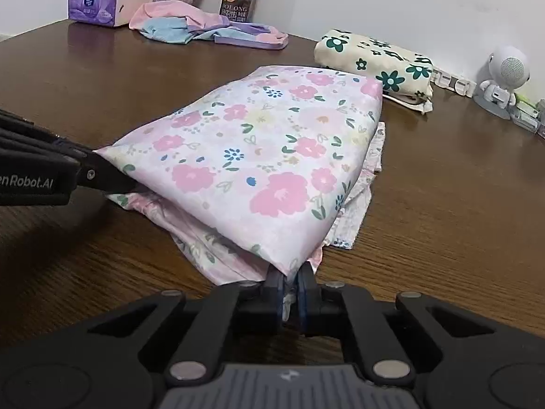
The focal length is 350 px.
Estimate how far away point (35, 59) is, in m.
0.344
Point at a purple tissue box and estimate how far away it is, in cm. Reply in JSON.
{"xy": [112, 5], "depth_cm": 45.7}
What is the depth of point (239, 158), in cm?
15.6
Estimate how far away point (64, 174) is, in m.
0.121
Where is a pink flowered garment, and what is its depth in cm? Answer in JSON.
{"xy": [249, 175], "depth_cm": 15.1}
